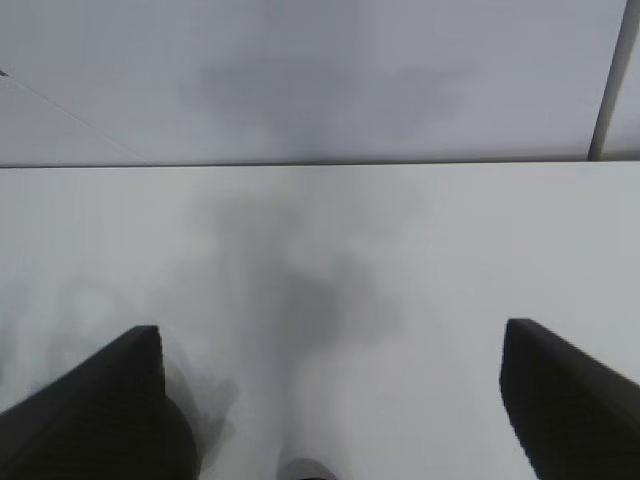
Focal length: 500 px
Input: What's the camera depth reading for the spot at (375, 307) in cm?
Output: Approximately 39.2 cm.
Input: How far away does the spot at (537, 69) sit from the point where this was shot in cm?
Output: Approximately 33.5 cm.
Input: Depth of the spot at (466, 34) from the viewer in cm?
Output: Approximately 31.3 cm.
